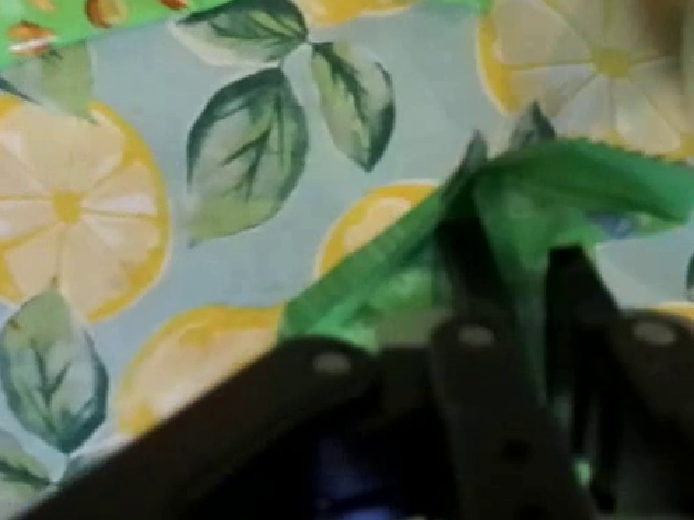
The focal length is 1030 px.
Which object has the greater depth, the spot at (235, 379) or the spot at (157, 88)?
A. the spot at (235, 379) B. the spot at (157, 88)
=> B.
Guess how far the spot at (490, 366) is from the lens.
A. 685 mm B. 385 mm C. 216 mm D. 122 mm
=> D.
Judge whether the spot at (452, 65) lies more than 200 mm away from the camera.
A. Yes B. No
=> A.
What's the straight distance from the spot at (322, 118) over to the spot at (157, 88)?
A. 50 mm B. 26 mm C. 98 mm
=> A.
